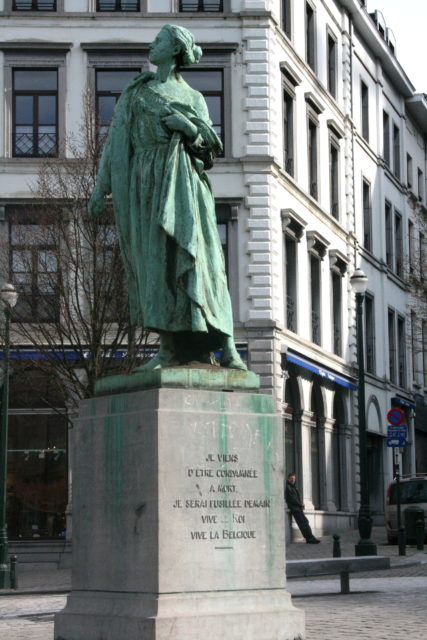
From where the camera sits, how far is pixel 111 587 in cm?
999

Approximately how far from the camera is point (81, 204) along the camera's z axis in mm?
25984

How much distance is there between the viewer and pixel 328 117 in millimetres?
41656

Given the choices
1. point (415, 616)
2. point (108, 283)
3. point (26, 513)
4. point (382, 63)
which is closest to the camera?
point (415, 616)

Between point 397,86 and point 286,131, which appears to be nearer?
point 286,131

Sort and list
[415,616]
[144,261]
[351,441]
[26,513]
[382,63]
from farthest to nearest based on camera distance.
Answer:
[382,63], [351,441], [26,513], [415,616], [144,261]

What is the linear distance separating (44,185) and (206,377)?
17080mm

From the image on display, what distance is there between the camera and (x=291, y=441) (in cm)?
3638

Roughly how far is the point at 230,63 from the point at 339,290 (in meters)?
10.2

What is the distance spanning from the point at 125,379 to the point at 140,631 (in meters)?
1.96

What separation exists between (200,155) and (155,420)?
7.57ft

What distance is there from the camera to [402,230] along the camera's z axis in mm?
52188

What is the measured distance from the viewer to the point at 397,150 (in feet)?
173

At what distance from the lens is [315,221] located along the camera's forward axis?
3941cm

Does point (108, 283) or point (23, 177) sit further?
point (23, 177)

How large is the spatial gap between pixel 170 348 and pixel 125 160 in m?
1.56

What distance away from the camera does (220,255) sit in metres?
11.0

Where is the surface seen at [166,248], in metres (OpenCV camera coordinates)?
(-0.35, -0.54, 10.66)

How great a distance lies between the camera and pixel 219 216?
34.0m

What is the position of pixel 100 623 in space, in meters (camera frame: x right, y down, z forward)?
(-0.79, 2.13, 9.91)

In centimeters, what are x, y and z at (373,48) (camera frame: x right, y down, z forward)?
(545, -924, 4816)

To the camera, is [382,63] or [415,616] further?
[382,63]

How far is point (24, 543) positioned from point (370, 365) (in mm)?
17237
